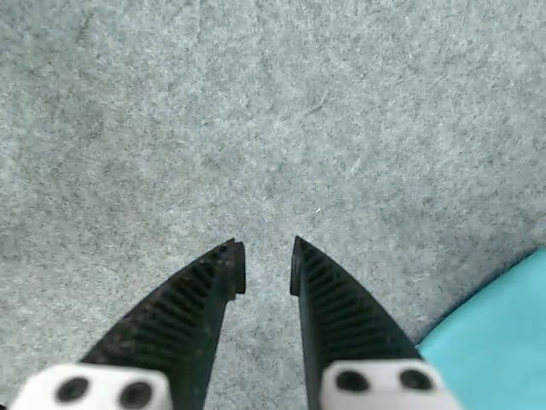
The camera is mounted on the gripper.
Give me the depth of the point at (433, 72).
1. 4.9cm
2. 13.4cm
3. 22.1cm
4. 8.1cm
3.
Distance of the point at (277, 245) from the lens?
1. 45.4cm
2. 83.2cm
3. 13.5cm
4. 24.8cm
4.
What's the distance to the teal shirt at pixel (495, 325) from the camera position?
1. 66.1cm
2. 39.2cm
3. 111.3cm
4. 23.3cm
4.
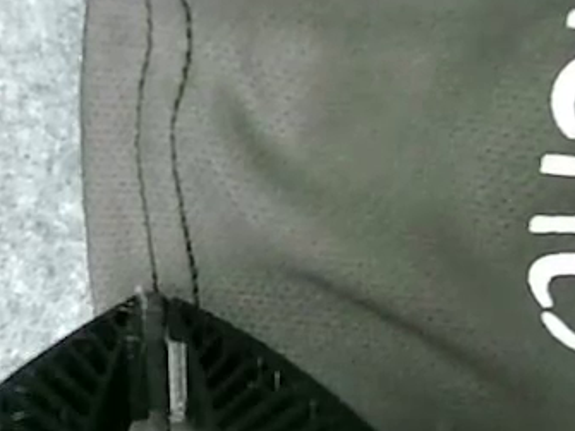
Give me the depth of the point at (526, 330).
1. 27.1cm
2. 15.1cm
2.
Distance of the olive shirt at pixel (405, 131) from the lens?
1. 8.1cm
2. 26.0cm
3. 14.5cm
3.
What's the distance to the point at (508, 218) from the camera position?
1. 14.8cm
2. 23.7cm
1.
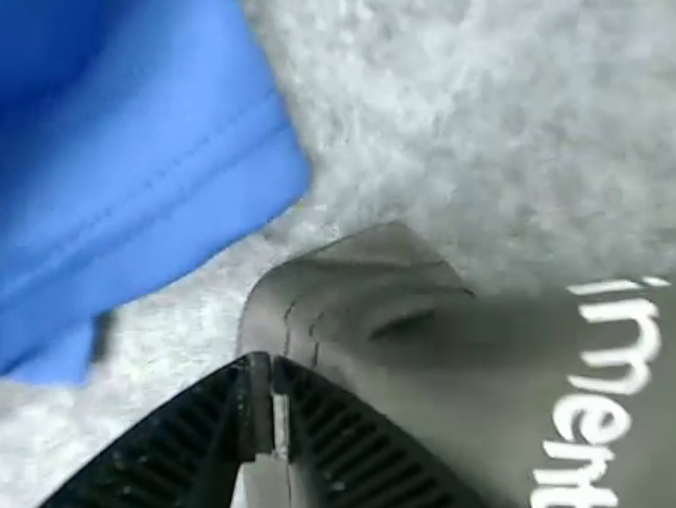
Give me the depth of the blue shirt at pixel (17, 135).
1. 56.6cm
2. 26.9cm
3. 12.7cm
3.
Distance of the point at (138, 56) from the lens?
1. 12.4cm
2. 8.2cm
1.
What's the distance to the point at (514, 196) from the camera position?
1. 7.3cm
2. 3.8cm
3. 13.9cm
3.
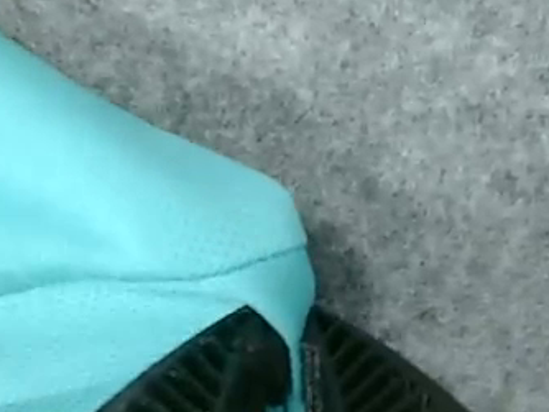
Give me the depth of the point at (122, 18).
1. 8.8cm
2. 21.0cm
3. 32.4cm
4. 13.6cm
4.
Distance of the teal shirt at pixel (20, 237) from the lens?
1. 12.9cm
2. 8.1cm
1.
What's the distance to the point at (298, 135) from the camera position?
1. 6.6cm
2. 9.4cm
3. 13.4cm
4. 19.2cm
3.
